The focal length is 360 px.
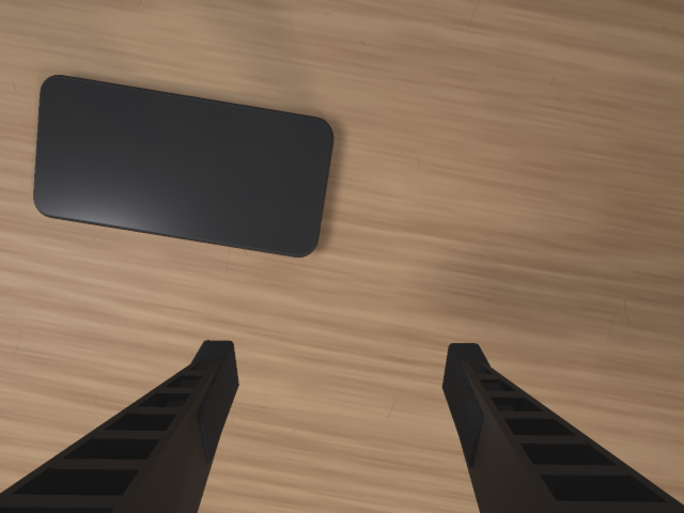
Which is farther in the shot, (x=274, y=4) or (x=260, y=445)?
(x=260, y=445)

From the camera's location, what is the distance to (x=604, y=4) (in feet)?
0.609

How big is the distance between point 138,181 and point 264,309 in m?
0.095

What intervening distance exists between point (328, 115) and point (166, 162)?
8.9 cm

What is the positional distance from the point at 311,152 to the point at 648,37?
185 mm

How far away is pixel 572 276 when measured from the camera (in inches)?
7.93

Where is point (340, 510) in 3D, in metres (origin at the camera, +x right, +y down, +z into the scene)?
(-0.001, 0.154, 0.218)

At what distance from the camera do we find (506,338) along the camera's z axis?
206 mm

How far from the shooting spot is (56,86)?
0.184m

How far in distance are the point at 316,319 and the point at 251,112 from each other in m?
0.116

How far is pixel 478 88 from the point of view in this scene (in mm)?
191

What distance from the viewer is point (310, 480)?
0.216 metres

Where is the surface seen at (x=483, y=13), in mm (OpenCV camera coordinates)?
(73, -126, 187)

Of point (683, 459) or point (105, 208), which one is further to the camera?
point (683, 459)

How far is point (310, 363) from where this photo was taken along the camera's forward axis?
0.208m

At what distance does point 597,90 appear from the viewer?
7.49 inches

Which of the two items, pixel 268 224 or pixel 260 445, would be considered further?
pixel 260 445
